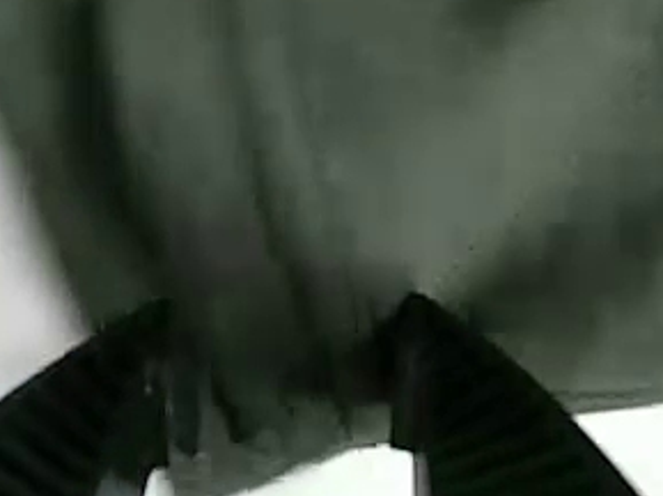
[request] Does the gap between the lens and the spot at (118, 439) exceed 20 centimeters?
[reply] Nope.
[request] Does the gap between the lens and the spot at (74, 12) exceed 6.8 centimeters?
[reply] Yep.
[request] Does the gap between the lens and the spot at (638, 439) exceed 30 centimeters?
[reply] Nope.
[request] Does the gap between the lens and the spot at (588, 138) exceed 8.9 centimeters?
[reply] Yep.
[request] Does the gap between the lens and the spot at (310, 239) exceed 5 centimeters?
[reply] Yep.
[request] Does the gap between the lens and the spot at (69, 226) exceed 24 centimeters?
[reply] Nope.
